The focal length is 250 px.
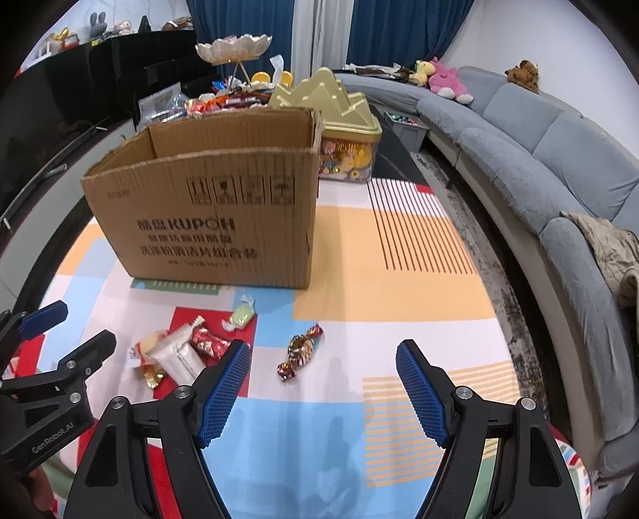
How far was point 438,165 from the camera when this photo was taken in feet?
4.571

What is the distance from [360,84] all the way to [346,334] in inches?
72.51

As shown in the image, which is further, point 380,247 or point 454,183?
point 454,183

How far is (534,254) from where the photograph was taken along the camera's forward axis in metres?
0.596

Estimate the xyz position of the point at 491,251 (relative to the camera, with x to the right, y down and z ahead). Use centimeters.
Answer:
(75.3, -10.6, 91.1)

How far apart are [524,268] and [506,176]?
338 mm

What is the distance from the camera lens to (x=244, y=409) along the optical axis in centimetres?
17.8

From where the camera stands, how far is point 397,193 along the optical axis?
0.392 meters

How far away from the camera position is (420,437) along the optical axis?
16.9cm

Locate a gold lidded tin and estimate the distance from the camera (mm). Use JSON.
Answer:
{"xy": [343, 119], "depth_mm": 319}

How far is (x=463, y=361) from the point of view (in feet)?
0.706

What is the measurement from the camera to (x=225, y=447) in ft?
0.508

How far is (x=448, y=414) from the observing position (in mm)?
62

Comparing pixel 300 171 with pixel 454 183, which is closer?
pixel 300 171

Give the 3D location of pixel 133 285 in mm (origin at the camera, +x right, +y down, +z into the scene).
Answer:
(-238, 13, 243)

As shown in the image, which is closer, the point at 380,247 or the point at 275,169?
the point at 275,169

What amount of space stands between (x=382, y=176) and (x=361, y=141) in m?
0.110

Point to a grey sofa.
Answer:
(519,131)

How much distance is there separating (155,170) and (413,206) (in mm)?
362
